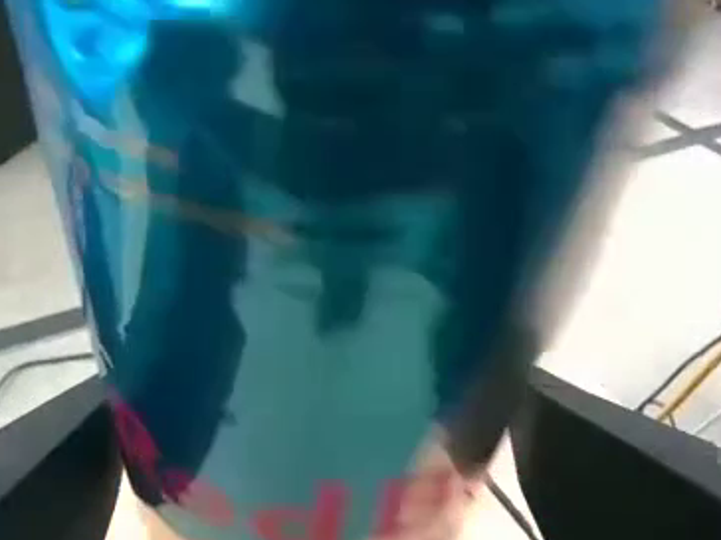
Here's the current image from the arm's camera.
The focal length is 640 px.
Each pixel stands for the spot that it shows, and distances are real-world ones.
From point (x=708, y=127) to point (x=613, y=459) it is 282 cm.
From point (x=480, y=246) to point (x=161, y=220) it is 3 cm.
From point (x=280, y=531) to point (x=450, y=337) it is 4 cm.
The estimated depth of point (x=613, y=459) from the camera is 9 cm.
Ranking point (x=708, y=127) and point (x=280, y=531) by depth, the farther comes out as point (x=708, y=127).
As far as I can tell, point (x=183, y=260) is 6 cm from the camera.
Along the camera's viewing axis, point (x=161, y=220) is 6 cm out.
